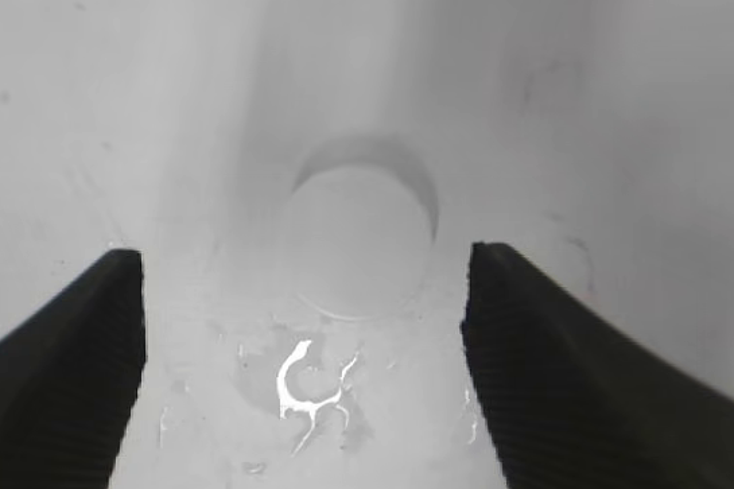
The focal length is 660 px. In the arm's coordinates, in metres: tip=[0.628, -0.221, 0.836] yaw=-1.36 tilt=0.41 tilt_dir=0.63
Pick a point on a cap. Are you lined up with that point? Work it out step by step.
Cap: pixel (360, 241)
Where the gripper would land: (337, 246)
Error right in the image: about 0.005 m
Error up in the image: about 0.001 m
Image right, in the arm's axes = (cos(yaw), sin(yaw)) = (cos(-1.36), sin(-1.36)) = (0.209, -0.978)
Image up, in the arm's axes = (-sin(yaw), cos(yaw)) = (0.978, 0.209)
Move = error right * image right + error up * image up = 0.005 * (0.209, -0.978) + 0.001 * (0.978, 0.209) = (0.002, -0.005) m
Goal = tip + move = (0.628, -0.221) + (0.002, -0.005) = (0.630, -0.226) m
Distance to move = sqrt(0.002^2 + (-0.005)^2) = 0.005 m
Lined up (within 0.02 m)? 0.005 < 0.02, so yes
